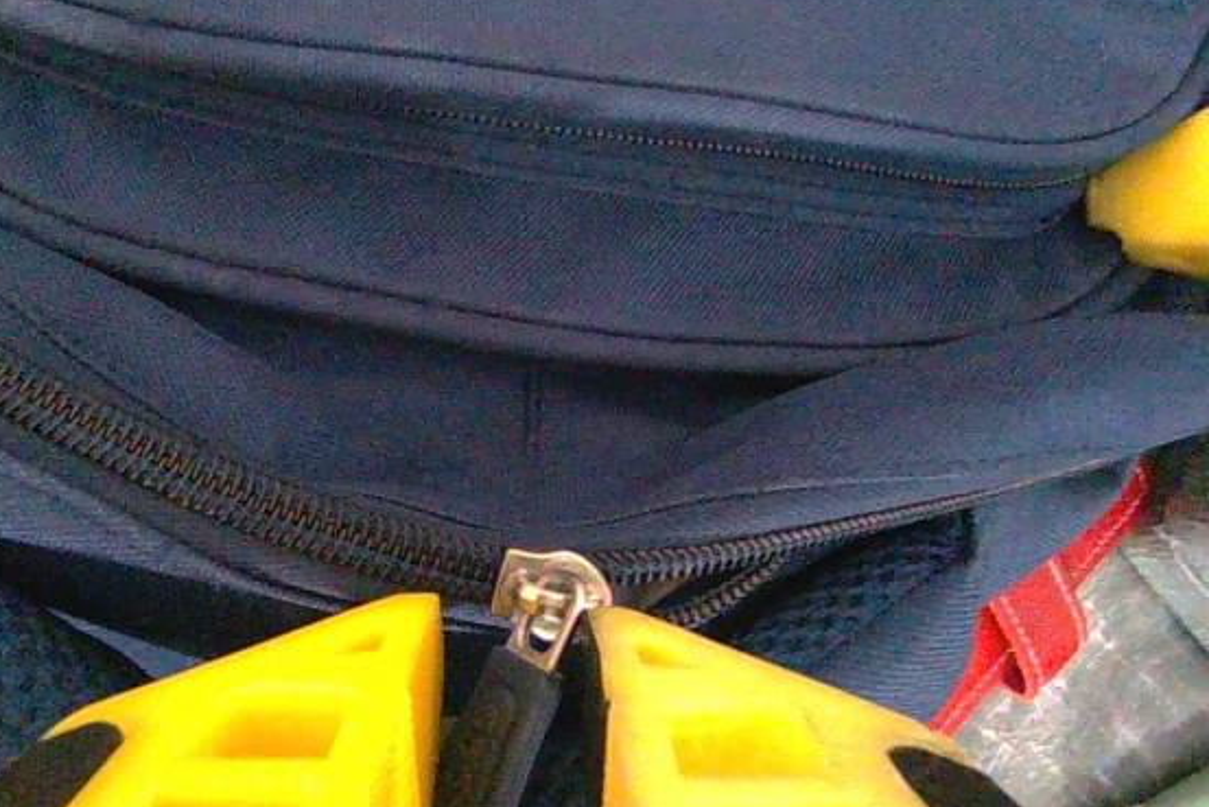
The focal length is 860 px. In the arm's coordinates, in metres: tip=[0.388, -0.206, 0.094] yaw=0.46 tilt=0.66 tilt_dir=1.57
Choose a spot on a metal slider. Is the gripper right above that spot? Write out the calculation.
Metal slider: pixel (554, 593)
Spot straight below the gripper: (509, 657)
Offset right in the picture ~ 0.005 m
Offset up in the picture ~ 0.008 m
Picture right, in the arm's axes = (cos(yaw), sin(yaw)) = (cos(0.46), sin(0.46)) = (0.896, 0.444)
Picture up, in the arm's axes = (-sin(yaw), cos(yaw)) = (-0.444, 0.896)
Move = offset right * picture right + offset up * picture up = 0.005 * (0.896, 0.444) + 0.008 * (-0.444, 0.896) = (0.001, 0.009) m
New position = tip + move = (0.388, -0.206) + (0.001, 0.009) = (0.389, -0.197) m
Length of the move = sqrt(0.001**2 + 0.009**2) = 0.009 m
Lined up (within 0.02 m)? 0.009 < 0.02, so yes
